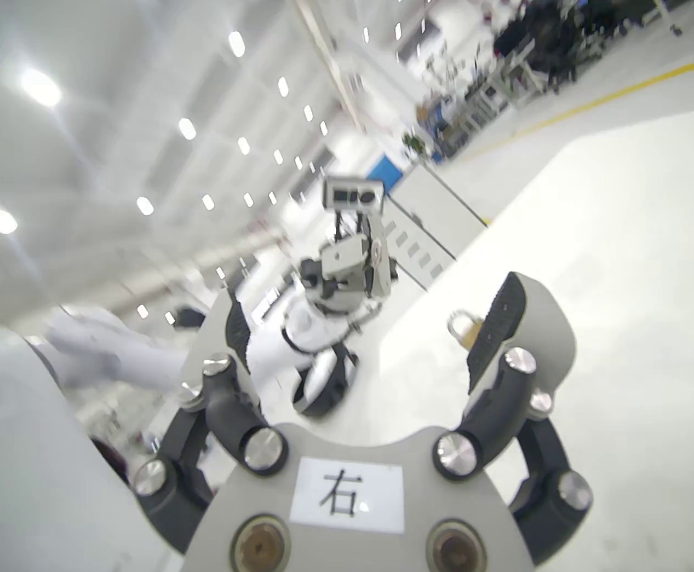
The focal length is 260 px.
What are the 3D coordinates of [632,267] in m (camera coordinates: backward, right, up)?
(-0.237, 0.282, 0.017)

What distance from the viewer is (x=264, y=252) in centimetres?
692.7

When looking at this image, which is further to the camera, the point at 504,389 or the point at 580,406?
the point at 580,406

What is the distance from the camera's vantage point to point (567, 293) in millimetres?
288

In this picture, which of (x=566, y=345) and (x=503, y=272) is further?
(x=503, y=272)

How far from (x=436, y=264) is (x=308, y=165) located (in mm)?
5481

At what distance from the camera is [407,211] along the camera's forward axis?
2052 mm

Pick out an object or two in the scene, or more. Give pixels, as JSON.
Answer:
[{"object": "brass padlock", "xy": [466, 329]}]

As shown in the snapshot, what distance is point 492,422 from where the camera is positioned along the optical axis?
68mm

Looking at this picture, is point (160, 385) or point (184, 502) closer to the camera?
point (184, 502)

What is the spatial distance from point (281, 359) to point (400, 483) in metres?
0.376

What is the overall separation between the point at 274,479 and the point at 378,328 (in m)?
2.796

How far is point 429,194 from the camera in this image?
2.024 m

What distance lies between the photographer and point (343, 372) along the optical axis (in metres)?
2.315

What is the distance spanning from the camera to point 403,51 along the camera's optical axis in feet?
17.821

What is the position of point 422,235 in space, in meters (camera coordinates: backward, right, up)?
(-2.065, 0.610, 0.414)

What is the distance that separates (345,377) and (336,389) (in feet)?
0.419

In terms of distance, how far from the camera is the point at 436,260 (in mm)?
2091
